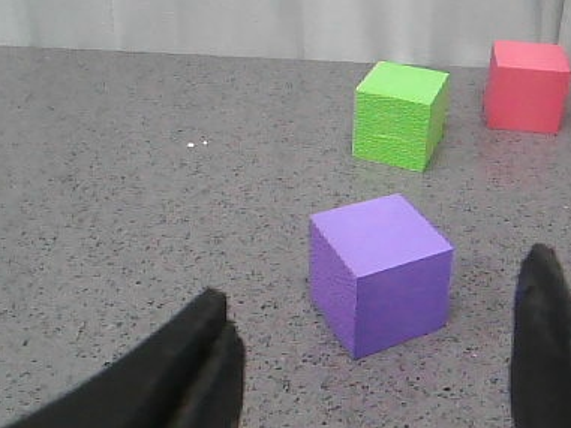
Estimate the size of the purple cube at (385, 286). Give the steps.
Actual size ≈ 8.2 cm
Edge pixels: (364, 202), (399, 343)
Apparent size = √((399 - 364)² + (343 - 202)²) = 145 px
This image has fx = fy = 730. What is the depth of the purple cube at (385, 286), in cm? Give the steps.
Distance = focal length · actual size / apparent size = 730 · 8.2 / 145 = 41.3 cm
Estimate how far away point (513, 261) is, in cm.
48.6
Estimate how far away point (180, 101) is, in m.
0.651
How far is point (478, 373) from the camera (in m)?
0.401
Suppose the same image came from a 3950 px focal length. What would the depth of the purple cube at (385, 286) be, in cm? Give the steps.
Distance = focal length · actual size / apparent size = 3950 · 8.2 / 145 = 223.4 cm
